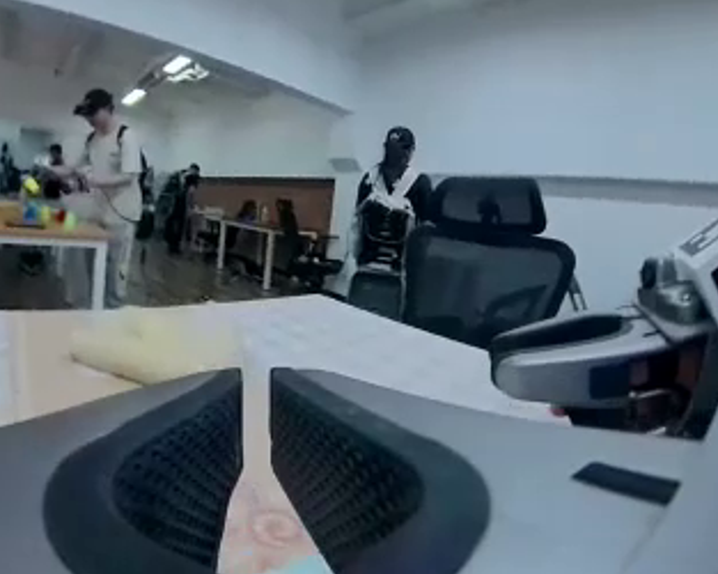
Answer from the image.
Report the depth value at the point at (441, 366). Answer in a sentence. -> The depth of the point at (441, 366) is 0.67 m.
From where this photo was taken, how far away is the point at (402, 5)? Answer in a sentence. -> The point at (402, 5) is at a depth of 3.00 m.
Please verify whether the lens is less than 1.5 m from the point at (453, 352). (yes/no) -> yes
